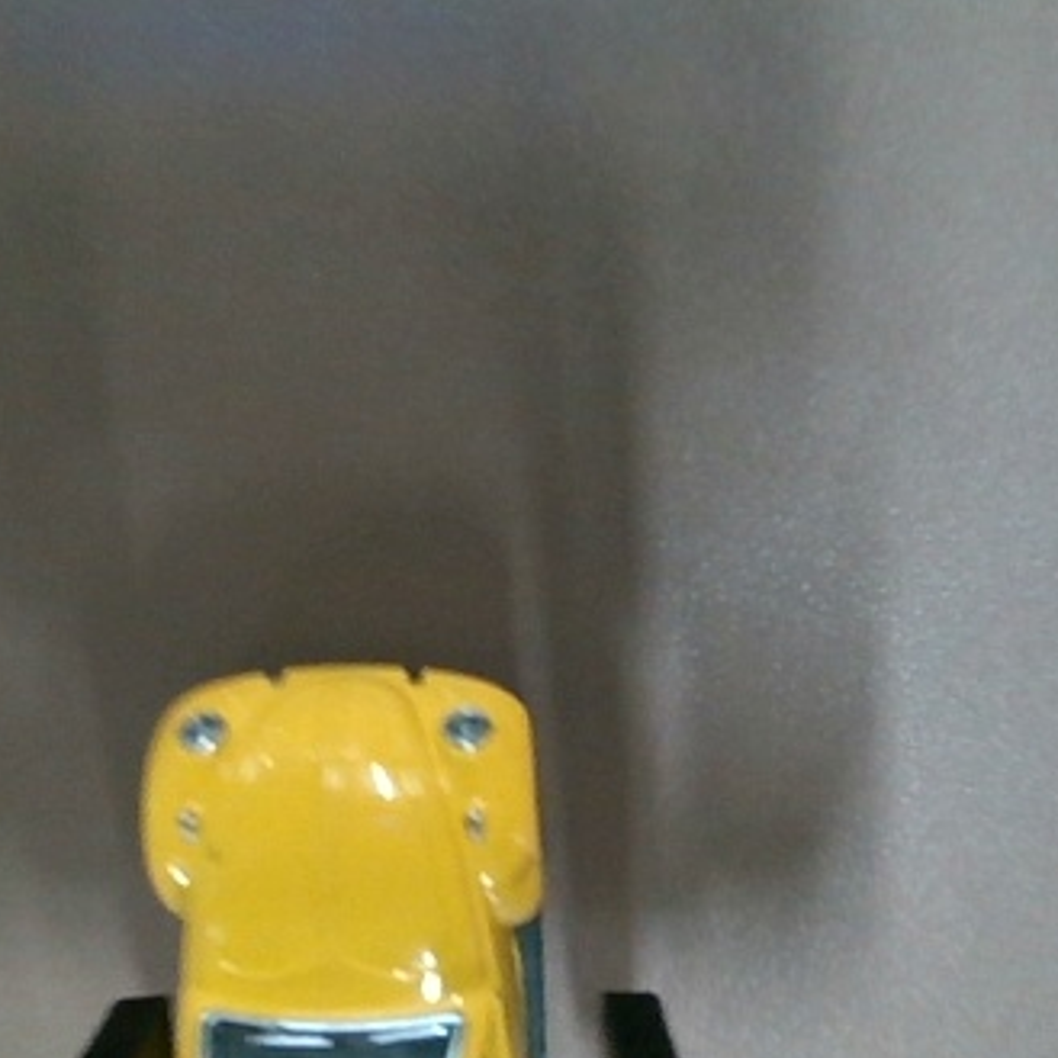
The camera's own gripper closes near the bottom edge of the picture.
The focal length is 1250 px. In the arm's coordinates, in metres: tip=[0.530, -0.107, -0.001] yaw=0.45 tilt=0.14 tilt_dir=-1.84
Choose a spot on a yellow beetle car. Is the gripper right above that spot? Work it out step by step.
Yellow beetle car: pixel (339, 815)
Spot straight below the gripper: (388, 1046)
Gap right in the image ≈ 0.001 m
Gap up in the image ≈ 0.045 m
Image right, in the arm's axes = (cos(yaw), sin(yaw)) = (cos(0.45), sin(0.45)) = (0.900, 0.435)
Image up, in the arm's axes = (-sin(yaw), cos(yaw)) = (-0.435, 0.900)
Move = gap right × image right + gap up × image up = 0.001 × (0.900, 0.435) + 0.045 × (-0.435, 0.900) = (-0.019, 0.041) m
Goal = tip + move = (0.530, -0.107) + (-0.019, 0.041) = (0.511, -0.066) m
Length of the move = √((-0.019)² + 0.041²) = 0.045 m
Lined up (within 0.02 m)? 0.045 ≥ 0.02, so no
